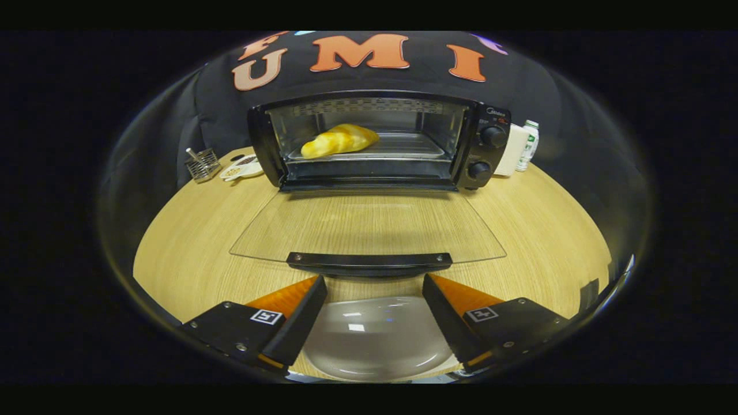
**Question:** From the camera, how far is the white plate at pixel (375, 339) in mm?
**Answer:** 135 mm

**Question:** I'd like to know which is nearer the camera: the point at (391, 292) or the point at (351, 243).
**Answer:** the point at (391, 292)

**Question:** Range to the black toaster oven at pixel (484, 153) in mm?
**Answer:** 218 mm

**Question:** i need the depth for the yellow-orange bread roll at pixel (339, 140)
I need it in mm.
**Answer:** 258 mm

